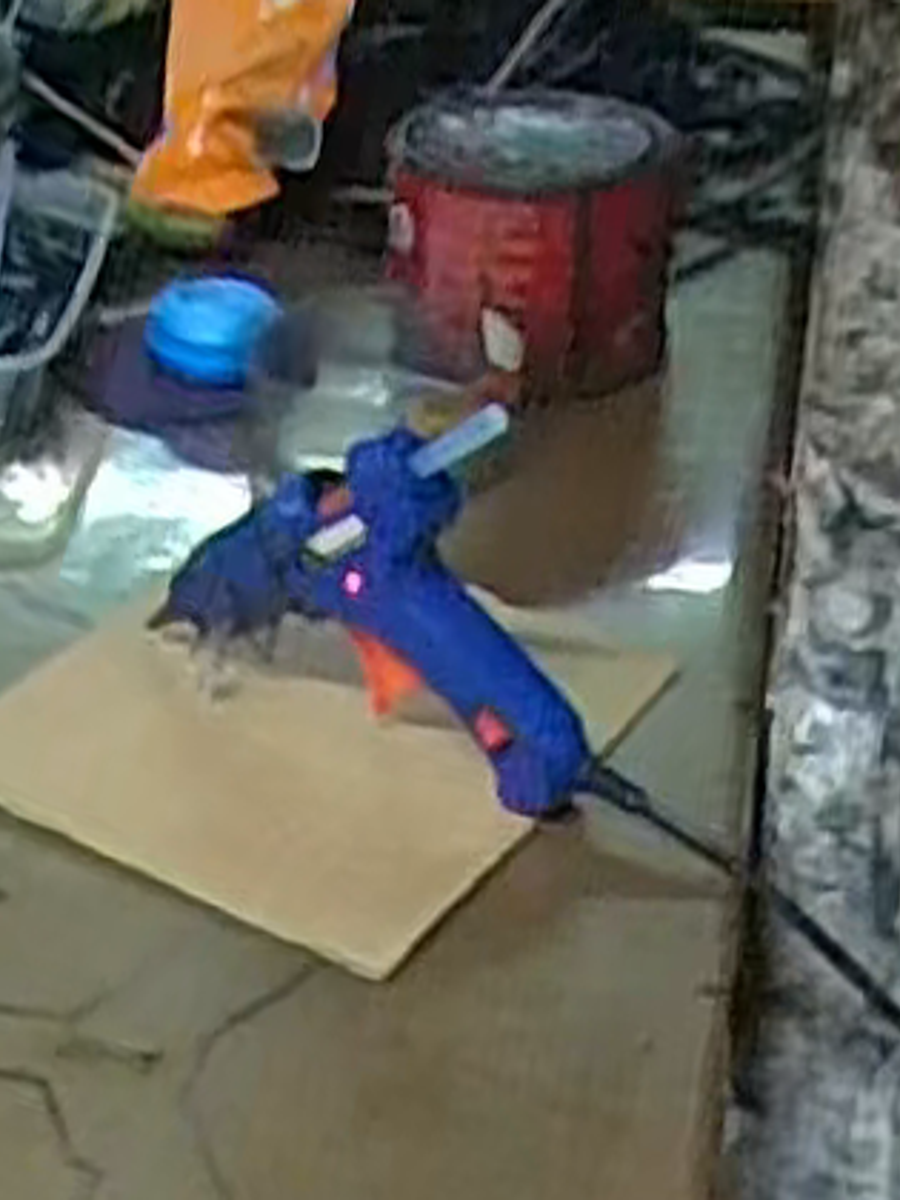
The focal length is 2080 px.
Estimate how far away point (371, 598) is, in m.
0.55
